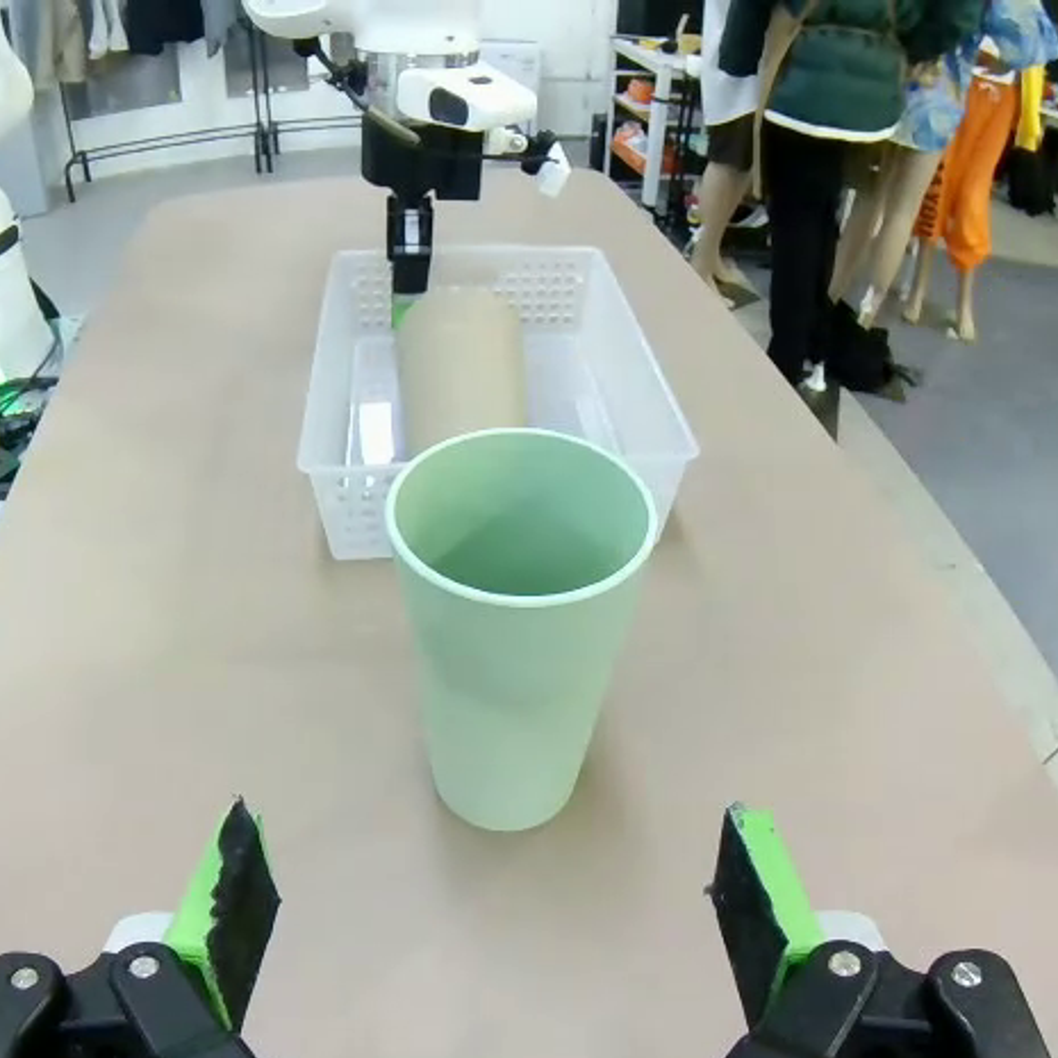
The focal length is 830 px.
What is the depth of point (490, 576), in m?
0.323
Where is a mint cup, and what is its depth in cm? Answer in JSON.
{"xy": [519, 529], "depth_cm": 30.9}
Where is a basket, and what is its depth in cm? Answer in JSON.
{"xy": [601, 392], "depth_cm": 58.5}
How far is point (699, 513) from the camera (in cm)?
49.9
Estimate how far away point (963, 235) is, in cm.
226.8
